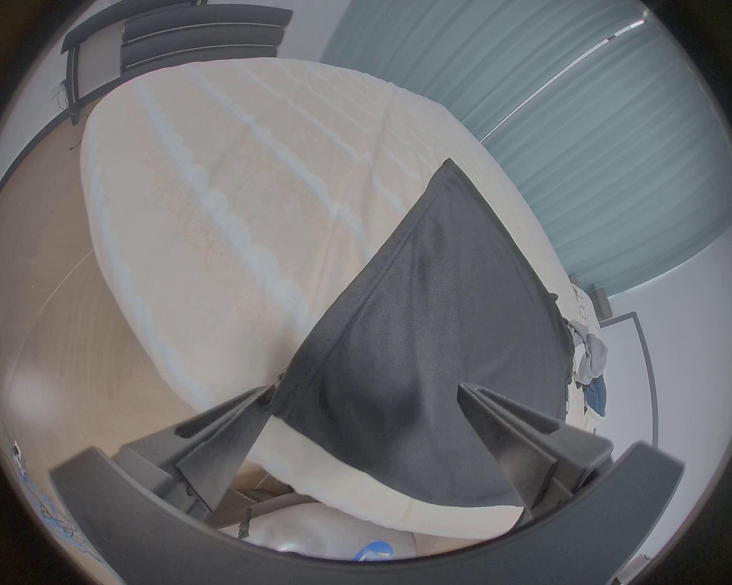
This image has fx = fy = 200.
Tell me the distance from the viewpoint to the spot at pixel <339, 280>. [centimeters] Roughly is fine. Approximately 13 centimeters.
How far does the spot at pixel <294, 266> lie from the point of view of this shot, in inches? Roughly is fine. Close to 5 inches.
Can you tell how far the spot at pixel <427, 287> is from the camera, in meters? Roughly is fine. It's roughly 0.16 meters from the lens.
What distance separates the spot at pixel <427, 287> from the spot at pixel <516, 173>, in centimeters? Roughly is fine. approx 158 centimeters
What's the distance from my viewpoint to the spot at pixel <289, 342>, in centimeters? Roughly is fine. Roughly 10 centimeters from the viewpoint.
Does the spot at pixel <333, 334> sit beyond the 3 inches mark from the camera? yes
